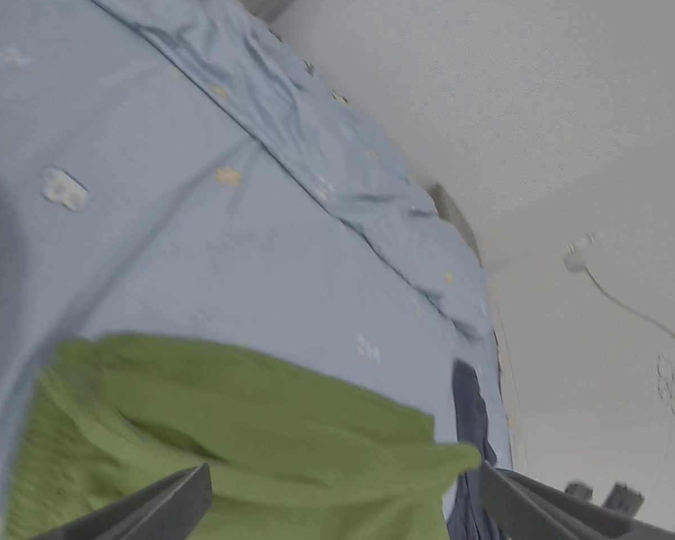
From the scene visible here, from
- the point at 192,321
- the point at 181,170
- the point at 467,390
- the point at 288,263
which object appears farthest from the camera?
the point at 467,390

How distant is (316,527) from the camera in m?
0.189

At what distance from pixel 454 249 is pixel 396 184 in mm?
259

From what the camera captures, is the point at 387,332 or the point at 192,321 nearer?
the point at 192,321

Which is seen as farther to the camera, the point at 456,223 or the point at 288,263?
the point at 456,223

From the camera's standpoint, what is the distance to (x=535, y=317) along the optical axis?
99.4 centimetres

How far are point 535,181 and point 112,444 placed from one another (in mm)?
1877

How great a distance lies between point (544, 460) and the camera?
0.646 metres

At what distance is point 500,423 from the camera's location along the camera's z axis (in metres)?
0.727

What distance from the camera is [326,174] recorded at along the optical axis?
502mm

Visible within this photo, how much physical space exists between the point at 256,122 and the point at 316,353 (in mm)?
365

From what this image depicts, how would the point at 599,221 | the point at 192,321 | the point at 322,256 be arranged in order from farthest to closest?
the point at 599,221 → the point at 322,256 → the point at 192,321

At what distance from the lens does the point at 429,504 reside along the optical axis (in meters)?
0.326

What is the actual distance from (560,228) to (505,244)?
29.5 centimetres

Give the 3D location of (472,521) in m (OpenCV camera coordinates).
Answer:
(0.253, 0.452, 0.380)

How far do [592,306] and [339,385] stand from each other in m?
1.055

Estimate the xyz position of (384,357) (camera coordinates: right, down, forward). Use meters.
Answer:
(0.072, 0.133, 0.430)

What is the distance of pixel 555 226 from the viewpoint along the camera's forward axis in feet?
4.106

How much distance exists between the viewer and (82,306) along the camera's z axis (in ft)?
0.571

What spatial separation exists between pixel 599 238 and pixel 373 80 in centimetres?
120.3

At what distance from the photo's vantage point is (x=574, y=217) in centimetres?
118.7

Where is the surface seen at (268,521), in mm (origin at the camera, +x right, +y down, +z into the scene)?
(-53, 179, 161)
